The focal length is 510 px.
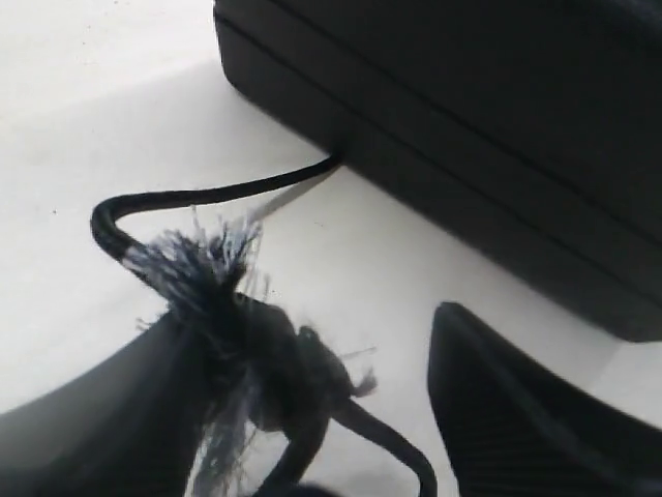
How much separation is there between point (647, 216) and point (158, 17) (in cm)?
29.9

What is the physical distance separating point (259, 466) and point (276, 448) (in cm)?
1.0

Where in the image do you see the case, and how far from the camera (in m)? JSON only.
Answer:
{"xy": [495, 124], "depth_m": 0.194}

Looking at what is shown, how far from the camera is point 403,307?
0.874 ft

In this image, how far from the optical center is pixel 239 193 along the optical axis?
28.2 cm

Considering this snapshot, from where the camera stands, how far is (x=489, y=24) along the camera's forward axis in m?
0.161

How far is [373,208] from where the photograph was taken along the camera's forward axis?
292 mm

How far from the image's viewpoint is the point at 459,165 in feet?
0.745

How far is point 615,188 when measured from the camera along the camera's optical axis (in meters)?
0.184

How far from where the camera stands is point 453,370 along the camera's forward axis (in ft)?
0.336

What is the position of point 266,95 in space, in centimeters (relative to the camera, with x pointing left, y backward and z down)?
(3.5, -28.7, -7.3)

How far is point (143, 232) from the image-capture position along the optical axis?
266 mm

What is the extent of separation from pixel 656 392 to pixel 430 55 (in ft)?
0.682

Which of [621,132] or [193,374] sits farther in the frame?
[621,132]

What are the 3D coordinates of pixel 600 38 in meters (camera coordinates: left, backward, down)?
(-0.075, -0.143, -0.052)

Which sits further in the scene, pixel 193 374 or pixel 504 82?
pixel 504 82

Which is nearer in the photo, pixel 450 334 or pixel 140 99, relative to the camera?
pixel 450 334

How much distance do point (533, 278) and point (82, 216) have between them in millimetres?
237
